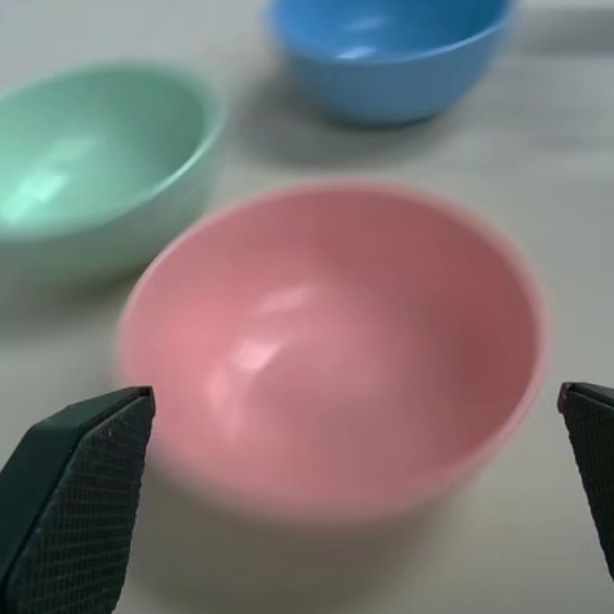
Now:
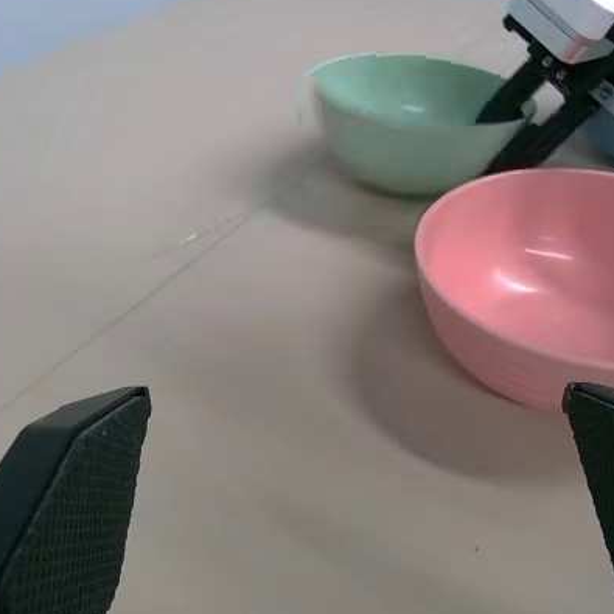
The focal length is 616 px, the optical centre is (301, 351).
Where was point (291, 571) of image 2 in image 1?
out of view
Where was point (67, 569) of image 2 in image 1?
on the gripper
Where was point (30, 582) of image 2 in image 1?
on the gripper
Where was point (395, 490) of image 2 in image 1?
out of view
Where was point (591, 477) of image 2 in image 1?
on the gripper
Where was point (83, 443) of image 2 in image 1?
on the gripper
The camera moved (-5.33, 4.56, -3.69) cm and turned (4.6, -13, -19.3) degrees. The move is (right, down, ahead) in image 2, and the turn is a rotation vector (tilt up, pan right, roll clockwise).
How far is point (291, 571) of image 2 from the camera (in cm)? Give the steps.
Same point in image 1: out of view, so can't triangulate
Depth by eye ~ 20.4 cm
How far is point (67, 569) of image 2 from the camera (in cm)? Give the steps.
Same point in image 1: it moves with the camera, so can't triangulate
Depth by eye ~ 6.9 cm
